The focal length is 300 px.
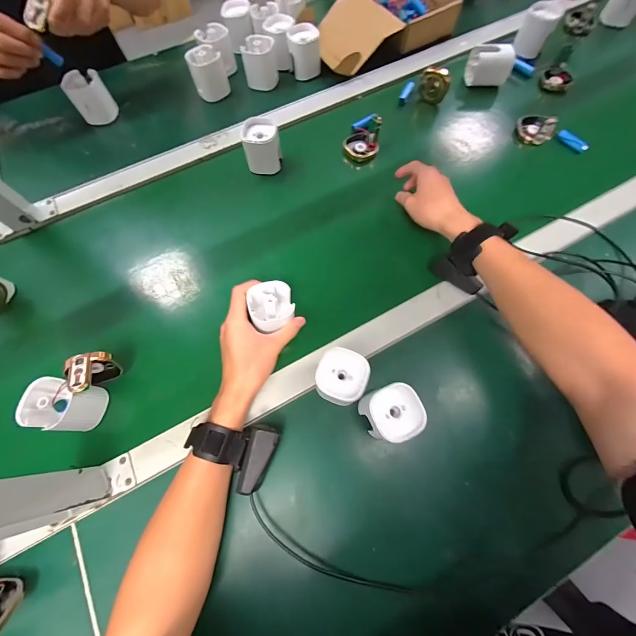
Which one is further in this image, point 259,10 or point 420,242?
point 259,10

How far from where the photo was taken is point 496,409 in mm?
390

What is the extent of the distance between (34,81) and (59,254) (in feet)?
2.06

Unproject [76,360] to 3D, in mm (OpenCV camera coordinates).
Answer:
(-277, 49, 349)

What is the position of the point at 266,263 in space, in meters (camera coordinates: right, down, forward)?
(-0.086, -0.091, 0.507)

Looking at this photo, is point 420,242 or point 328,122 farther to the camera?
point 328,122

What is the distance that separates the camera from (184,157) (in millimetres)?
552

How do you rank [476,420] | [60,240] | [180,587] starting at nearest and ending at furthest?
[180,587]
[476,420]
[60,240]

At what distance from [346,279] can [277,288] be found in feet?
0.56

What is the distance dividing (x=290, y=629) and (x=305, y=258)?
1.536ft

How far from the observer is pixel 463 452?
0.40 m

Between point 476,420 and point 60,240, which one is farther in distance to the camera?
point 60,240

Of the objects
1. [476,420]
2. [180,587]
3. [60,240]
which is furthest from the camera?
[60,240]

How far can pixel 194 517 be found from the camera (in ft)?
0.96

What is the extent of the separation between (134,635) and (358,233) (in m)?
0.52

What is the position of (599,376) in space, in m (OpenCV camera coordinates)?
(0.259, 0.054, 0.281)

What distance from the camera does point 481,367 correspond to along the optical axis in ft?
1.33

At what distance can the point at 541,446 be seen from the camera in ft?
1.16

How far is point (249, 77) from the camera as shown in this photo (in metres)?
0.59

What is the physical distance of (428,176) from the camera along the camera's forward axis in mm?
423

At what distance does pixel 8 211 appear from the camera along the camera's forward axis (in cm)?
46.3

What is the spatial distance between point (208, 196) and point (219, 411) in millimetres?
357

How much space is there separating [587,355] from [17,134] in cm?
95.9
